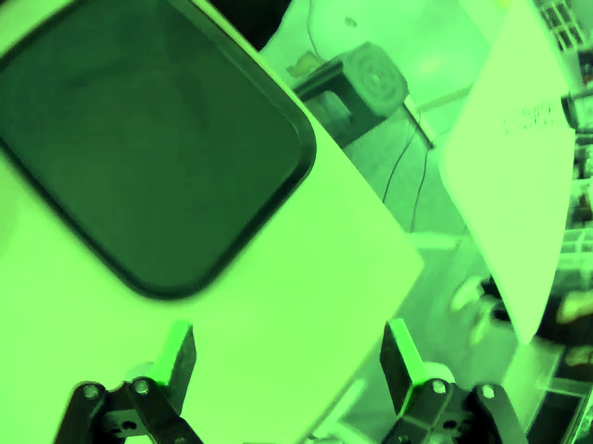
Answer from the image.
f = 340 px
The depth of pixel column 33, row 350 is 0.234 metres.
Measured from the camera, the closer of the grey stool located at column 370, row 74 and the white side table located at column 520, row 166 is the white side table.
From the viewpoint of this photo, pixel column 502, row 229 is 0.616 metres away.
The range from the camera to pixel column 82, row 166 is 0.266 metres.
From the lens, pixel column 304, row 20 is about 1.437 metres away.
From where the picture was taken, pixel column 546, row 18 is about 2.423 metres away.
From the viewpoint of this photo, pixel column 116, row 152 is 0.282 metres away.
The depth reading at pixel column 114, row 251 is 0.278 metres.
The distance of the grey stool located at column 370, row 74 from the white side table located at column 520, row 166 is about 0.599 metres.
